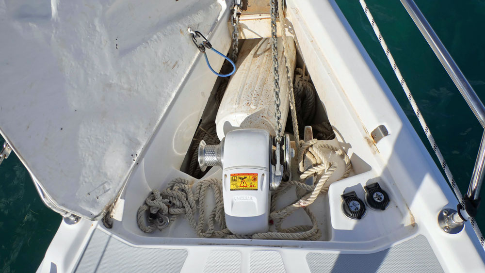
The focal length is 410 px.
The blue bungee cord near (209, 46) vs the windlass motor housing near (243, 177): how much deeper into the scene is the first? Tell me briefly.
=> About 0.35 m.
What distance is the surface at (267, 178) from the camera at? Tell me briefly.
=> Depth: 1.31 m.
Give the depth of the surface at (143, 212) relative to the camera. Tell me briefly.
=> Approximately 1.41 m.
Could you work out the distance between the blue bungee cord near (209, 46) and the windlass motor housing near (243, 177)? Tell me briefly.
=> Looks like 0.62 m.
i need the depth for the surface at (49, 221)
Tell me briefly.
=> Depth: 2.06 m.
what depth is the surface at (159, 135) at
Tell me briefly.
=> Estimated at 1.49 m.
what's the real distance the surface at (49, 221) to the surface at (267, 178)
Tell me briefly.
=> Close to 1.33 m.
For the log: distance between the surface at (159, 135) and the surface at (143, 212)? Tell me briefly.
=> Approximately 0.28 m.
